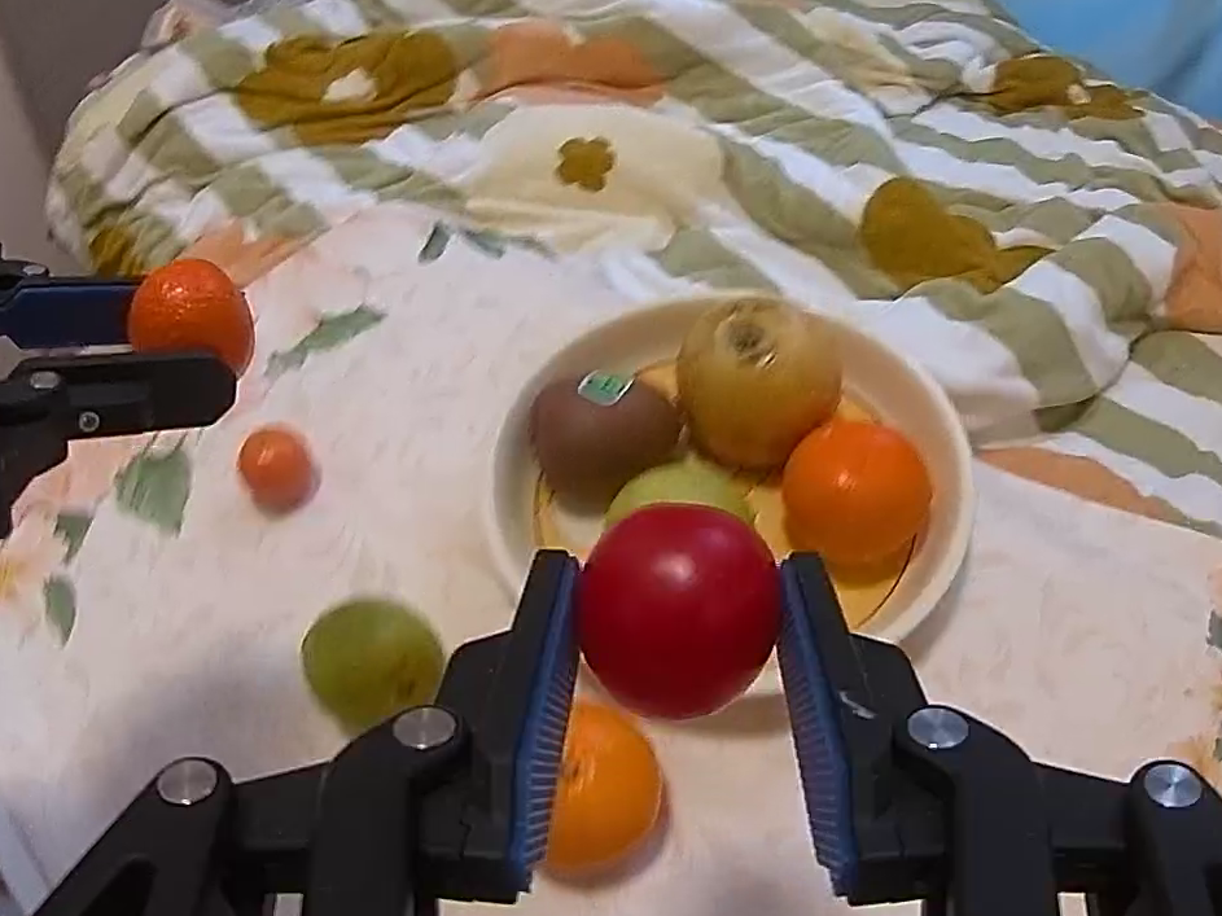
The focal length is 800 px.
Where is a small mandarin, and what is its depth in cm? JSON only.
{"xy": [279, 464], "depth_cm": 33.1}
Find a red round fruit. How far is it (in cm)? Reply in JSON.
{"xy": [679, 609], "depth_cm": 10.6}
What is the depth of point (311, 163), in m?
0.914
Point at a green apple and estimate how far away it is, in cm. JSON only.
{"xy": [369, 658], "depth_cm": 24.4}
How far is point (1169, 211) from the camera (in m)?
0.723
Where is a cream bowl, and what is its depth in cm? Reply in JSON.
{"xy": [942, 530], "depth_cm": 29.6}
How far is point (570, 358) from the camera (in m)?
0.364
